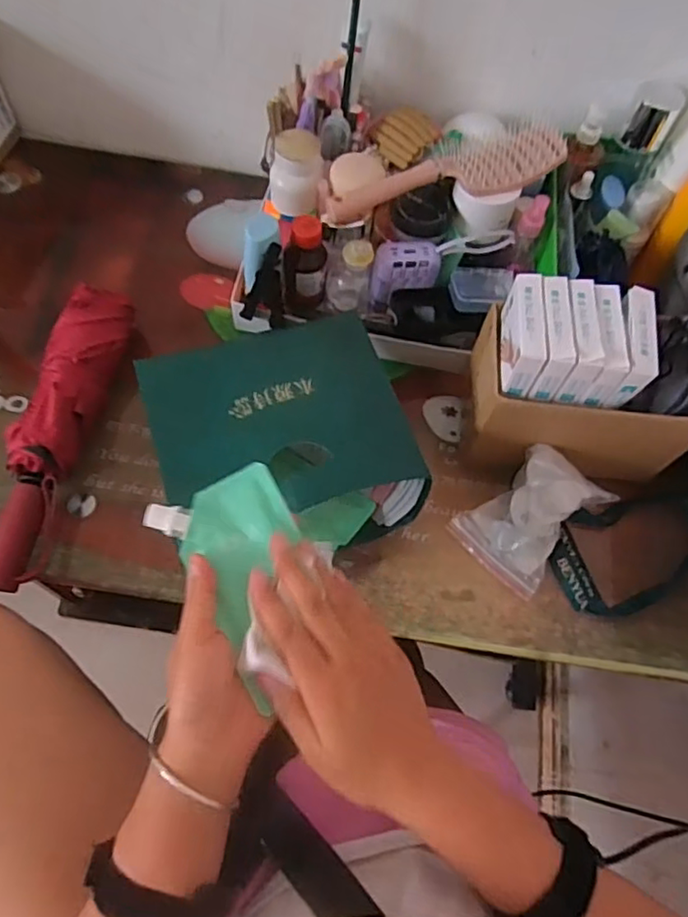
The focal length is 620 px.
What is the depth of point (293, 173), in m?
0.592
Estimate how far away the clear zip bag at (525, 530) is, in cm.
56.4
